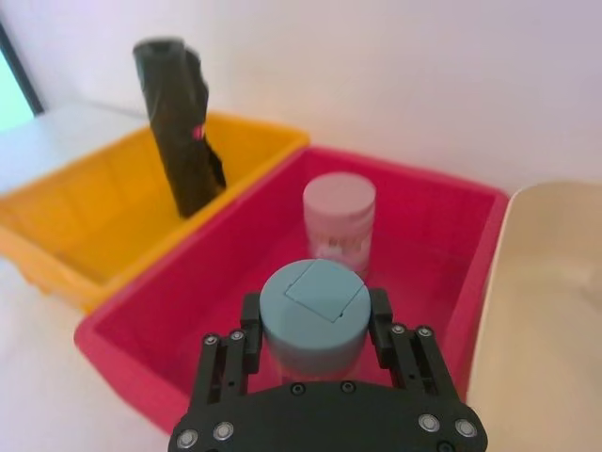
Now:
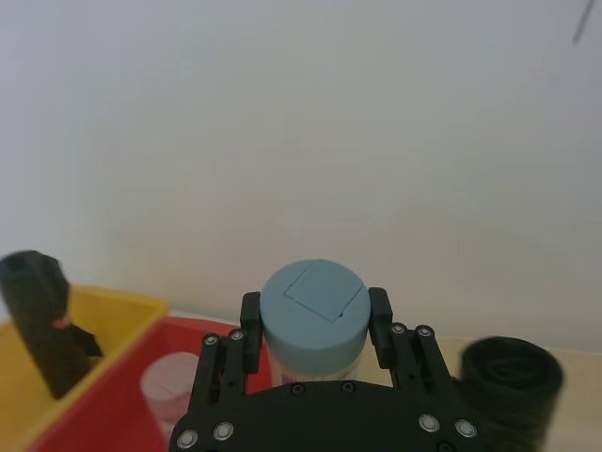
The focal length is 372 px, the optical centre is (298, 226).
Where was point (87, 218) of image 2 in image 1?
[209, 38]
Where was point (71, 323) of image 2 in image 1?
[205, 136]
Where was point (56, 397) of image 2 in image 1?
[184, 216]
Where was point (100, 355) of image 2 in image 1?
[224, 185]
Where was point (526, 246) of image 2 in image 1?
out of view
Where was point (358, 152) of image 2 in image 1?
out of view
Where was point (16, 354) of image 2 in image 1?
[142, 170]
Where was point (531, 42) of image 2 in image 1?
out of view
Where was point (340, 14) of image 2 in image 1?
out of view
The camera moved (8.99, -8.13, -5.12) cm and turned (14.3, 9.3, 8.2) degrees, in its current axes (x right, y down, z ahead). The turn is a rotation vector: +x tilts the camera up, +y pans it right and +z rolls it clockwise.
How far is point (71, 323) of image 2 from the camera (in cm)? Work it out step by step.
Same point in image 1: (205, 136)
Lens distortion: small
Corrected for the turn = (205, 136) rotated by (-14.3, -9.3, -8.2) degrees = (135, 247)
Disparity in y = 247 - 323 = -76 px
Pixels from centre = 247 - 226 = 21 px
Depth = (focal length * move down - pixels from centre * move ahead) / disparity = (372 * (-8.13) - 21 * (-5.12)) / (-76) = (-3024.36 - (-107.52)) / (-76) = -2916.84 / (-76) = 38.4 cm
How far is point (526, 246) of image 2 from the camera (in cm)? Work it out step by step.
Same point in image 1: out of view, so can't triangulate
Depth ~ 33.3 cm
